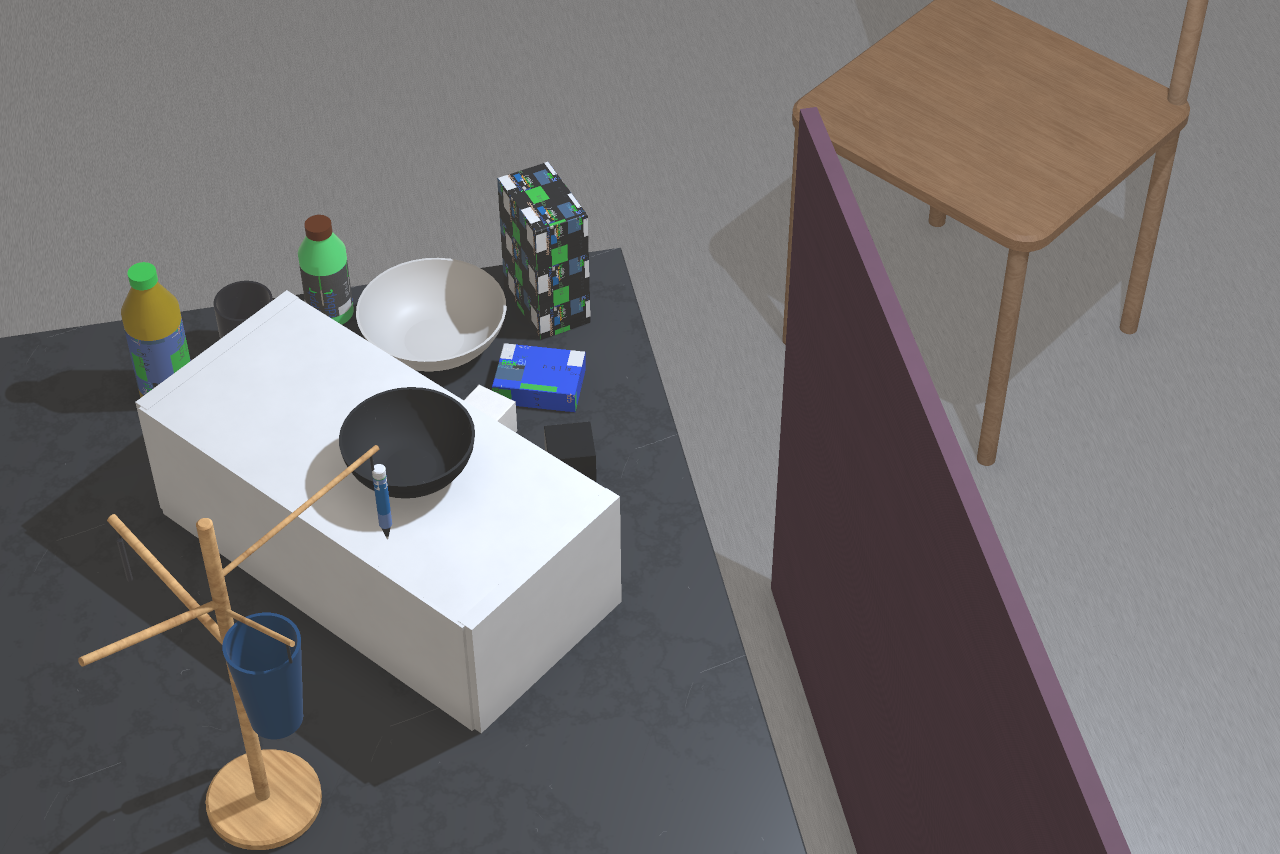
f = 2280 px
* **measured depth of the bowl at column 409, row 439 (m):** 2.27
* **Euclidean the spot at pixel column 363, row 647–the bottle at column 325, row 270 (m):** 0.48
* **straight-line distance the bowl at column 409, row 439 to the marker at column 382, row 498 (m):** 0.23
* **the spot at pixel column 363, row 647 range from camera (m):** 2.28
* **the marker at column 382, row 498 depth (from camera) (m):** 2.04
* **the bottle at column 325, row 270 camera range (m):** 2.55
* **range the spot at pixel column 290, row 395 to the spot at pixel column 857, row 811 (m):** 1.02
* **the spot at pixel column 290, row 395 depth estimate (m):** 2.32
